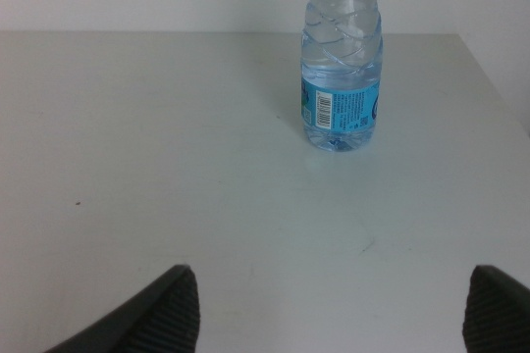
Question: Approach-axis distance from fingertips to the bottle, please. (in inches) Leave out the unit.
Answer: 9.2

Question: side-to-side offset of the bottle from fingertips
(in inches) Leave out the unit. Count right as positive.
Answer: 0.6

